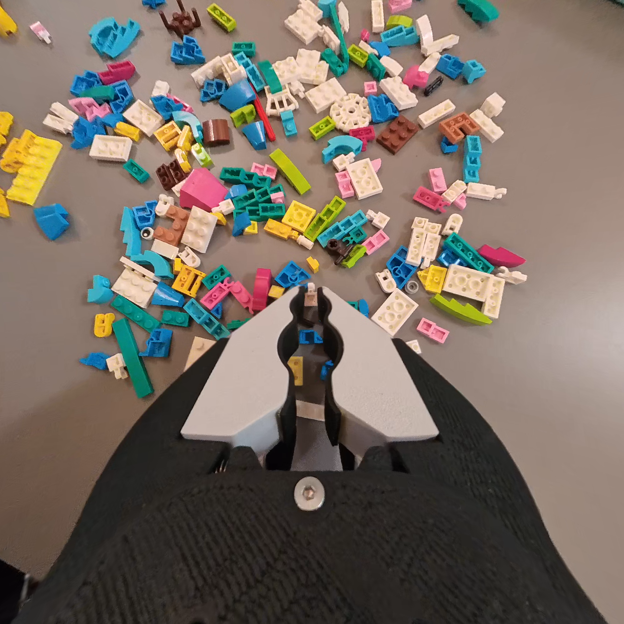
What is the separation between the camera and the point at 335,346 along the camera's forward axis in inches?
3.93

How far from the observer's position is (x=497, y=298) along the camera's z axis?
15.1cm

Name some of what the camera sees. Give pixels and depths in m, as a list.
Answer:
- grey table [557, 337]: 0.150 m

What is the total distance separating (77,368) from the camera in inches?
6.10

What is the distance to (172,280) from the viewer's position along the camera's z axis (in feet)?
0.54

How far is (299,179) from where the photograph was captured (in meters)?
0.17

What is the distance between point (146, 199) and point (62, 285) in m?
0.07

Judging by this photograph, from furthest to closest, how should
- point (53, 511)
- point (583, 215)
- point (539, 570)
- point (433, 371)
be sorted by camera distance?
point (583, 215) → point (53, 511) → point (433, 371) → point (539, 570)

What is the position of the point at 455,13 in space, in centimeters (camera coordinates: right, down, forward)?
(10.5, -21.8, 19.1)

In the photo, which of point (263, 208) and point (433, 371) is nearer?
point (433, 371)

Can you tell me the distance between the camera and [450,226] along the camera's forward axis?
16.0cm

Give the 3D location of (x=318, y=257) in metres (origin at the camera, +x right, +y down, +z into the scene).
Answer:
(0.004, -0.034, 0.163)

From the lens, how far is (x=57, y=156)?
0.18m

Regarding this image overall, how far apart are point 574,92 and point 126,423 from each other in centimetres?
35.5

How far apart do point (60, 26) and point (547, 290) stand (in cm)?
39.4

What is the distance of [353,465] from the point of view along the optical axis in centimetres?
14.1

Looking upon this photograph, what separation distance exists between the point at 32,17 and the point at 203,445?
1.157 feet
